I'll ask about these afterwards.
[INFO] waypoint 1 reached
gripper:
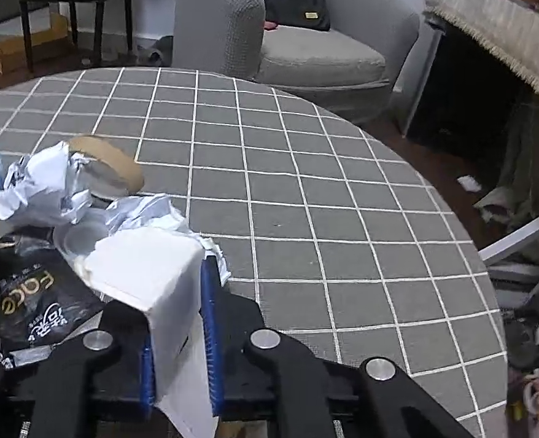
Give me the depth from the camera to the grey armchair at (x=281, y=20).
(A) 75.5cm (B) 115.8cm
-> B
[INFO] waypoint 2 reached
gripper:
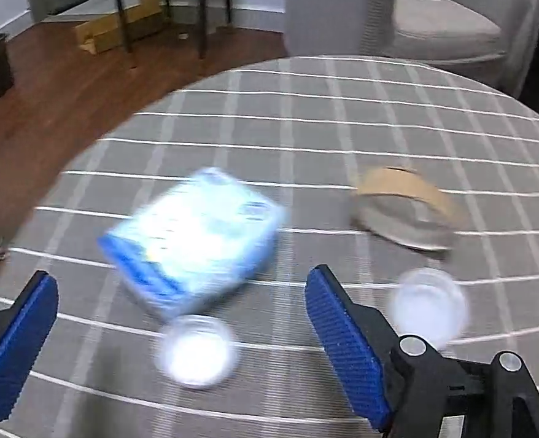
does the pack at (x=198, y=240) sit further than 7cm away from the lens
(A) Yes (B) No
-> A
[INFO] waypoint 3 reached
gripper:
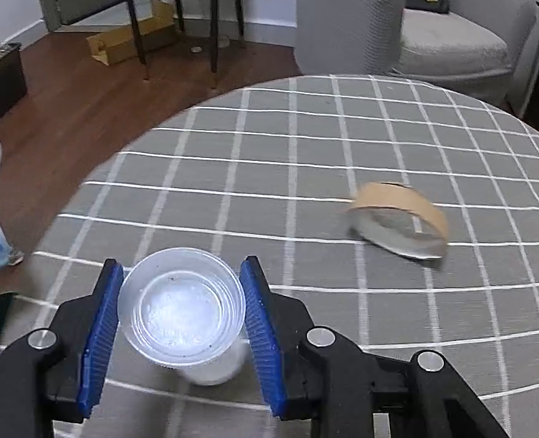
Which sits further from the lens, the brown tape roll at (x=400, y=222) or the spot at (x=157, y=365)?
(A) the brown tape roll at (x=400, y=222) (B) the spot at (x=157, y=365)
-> A
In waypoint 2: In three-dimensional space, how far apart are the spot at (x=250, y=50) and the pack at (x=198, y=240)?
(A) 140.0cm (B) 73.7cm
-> A
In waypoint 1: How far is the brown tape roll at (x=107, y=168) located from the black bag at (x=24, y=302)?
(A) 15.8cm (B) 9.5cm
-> B
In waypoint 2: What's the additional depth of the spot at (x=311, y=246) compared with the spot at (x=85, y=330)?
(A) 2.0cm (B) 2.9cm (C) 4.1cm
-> C
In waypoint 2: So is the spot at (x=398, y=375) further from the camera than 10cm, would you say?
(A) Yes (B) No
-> B
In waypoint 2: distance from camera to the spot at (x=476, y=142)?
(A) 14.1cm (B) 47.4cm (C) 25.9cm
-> C
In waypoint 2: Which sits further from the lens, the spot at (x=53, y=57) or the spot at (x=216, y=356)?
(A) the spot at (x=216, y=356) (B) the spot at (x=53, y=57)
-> B
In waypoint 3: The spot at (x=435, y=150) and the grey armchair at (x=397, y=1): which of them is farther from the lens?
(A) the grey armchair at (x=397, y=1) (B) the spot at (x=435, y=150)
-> A
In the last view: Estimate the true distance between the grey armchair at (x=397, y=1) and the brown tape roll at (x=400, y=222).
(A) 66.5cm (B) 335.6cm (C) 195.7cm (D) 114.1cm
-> A
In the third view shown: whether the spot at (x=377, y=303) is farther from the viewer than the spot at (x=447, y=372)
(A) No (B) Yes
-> B
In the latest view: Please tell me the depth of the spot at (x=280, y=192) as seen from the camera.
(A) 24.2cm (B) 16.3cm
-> A
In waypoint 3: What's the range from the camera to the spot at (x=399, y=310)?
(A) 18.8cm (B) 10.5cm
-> A
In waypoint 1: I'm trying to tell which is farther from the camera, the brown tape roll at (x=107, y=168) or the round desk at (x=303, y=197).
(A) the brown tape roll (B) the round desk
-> B
